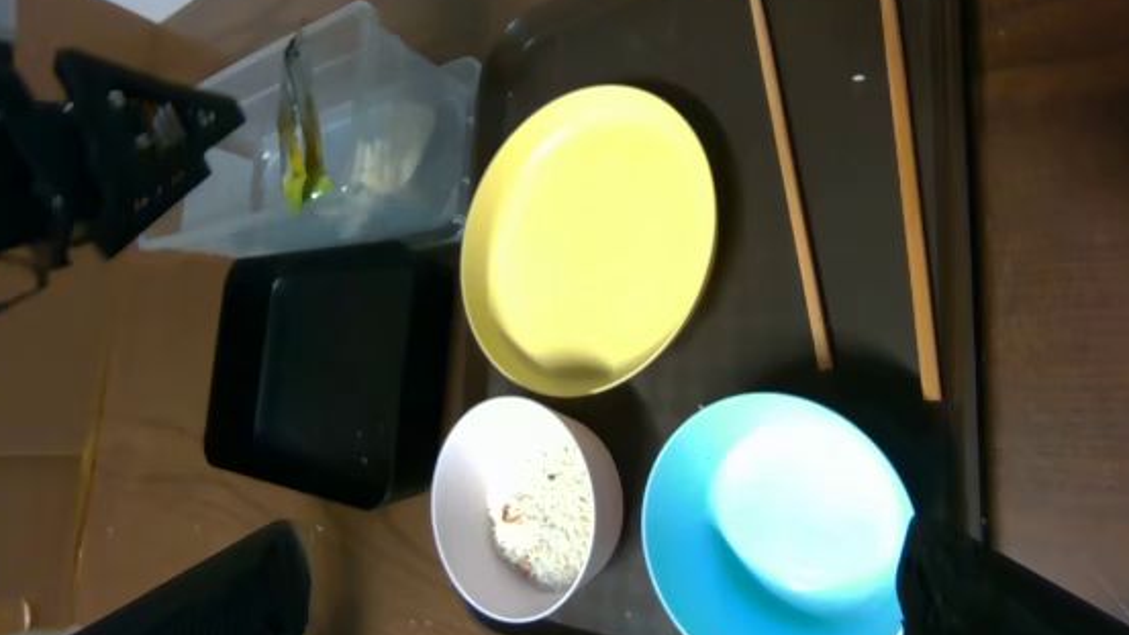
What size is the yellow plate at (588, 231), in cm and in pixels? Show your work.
Real span ~ 18.4 cm
Edge pixels: (518, 383), (659, 100)
Apparent span = sqrt((659 - 518)**2 + (383 - 100)**2) = 316 px
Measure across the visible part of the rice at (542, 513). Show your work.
Real span ~ 7.7 cm
Edge pixels: (531, 454), (556, 588)
Apparent span = sqrt((556 - 531)**2 + (588 - 454)**2) = 136 px
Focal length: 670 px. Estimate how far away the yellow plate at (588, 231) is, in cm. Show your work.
Distance from the camera = focal length * real span / apparent span = 670 * 18.4 / 316 = 39.0 cm
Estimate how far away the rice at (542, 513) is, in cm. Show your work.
Distance from the camera = focal length * real span / apparent span = 670 * 7.7 / 136 = 37.9 cm
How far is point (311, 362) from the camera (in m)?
0.567
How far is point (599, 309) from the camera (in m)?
0.394
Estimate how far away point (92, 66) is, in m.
0.297
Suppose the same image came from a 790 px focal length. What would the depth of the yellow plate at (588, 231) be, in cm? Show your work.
Distance from the camera = focal length * real span / apparent span = 790 * 18.4 / 316 = 46.0 cm
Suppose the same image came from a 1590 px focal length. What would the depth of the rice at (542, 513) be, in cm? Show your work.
Distance from the camera = focal length * real span / apparent span = 1590 * 7.7 / 136 = 90.0 cm
